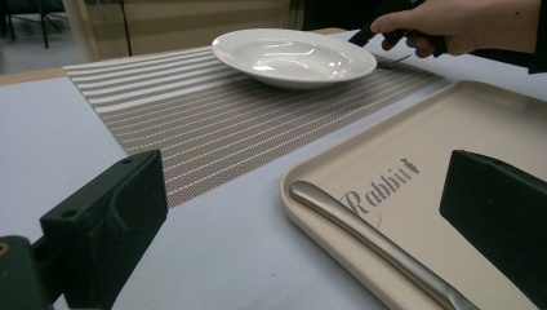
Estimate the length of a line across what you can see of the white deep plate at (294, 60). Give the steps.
Actual span: about 19.6 cm
Opposite edges: (214, 53), (376, 65)
Span in the image = sqrt((376 - 214)^2 + (65 - 53)^2) = 162 px
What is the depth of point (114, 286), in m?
0.064
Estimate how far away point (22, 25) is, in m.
2.834
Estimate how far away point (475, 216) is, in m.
0.083
